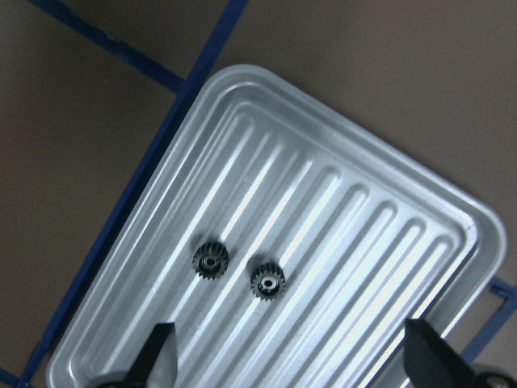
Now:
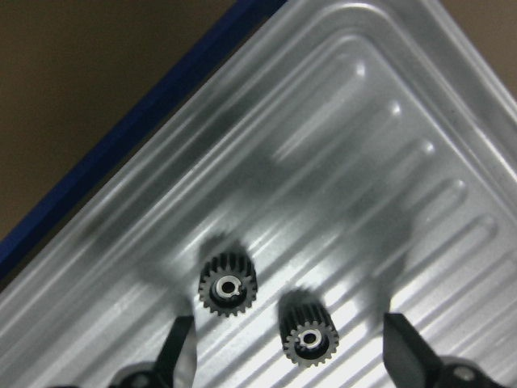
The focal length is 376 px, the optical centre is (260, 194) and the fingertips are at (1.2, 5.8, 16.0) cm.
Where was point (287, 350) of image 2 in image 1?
[253, 289]
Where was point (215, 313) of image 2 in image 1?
[206, 278]
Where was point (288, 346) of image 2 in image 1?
[254, 286]
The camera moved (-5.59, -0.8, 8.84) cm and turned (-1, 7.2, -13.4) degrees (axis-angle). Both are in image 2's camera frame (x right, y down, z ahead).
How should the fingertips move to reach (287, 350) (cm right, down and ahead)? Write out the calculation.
Match in image 1: (253, 289)
Lens distortion: small
Corrected for the turn = (253, 289) rotated by (1, -7.2, 13.4) degrees = (185, 274)
Disparity in x = 185 - 287 = -102 px
Pixels from centre = 185 - 260 = -75 px
Depth = (focal length × move right - pixels from centre × move ahead) / disparity = (376 × (-5.59) - (-75) × 8.84) / (-102) = (-2101.84 - (-663)) / (-102) = -1438.84 / (-102) = 14.1 cm
Right of the camera = (x - centre x) × depth / focal length = (287 - 260) × 14.1 / 376 = 1.0 cm
Down from the camera = (y - centre y) × depth / focal length = (350 - 194) × 14.1 / 376 = 5.8 cm
Offset = (right, down, depth) - fingertips = (1.0, 5.8, 14.1) - (1.2, 5.8, 16.0) = (-0.2, 0.0, -1.9) cm
Would closing now pinch that exact spot? yes
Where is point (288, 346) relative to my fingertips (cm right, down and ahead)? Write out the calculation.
Match in image 1: (254, 286)
Lens distortion: small
Corrected for the turn = (254, 286) rotated by (1, -7.2, 13.4) degrees = (186, 271)
Disparity in x = 186 - 288 = -102 px
Pixels from centre = 186 - 260 = -74 px
Depth = (focal length × move right - pixels from centre × move ahead) / disparity = (376 × (-5.59) - (-74) × 8.84) / (-102) = (-2101.84 - (-654.16)) / (-102) = -1447.68 / (-102) = 14.2 cm
Right of the camera = (x - centre x) × depth / focal length = (288 - 260) × 14.2 / 376 = 1.1 cm
Down from the camera = (y - centre y) × depth / focal length = (346 - 194) × 14.2 / 376 = 5.7 cm
Offset = (right, down, depth) - fingertips = (1.1, 5.7, 14.2) - (1.2, 5.8, 16.0) = (-0.1, -0.1, -1.8) cm
Would closing now pinch that exact spot? yes
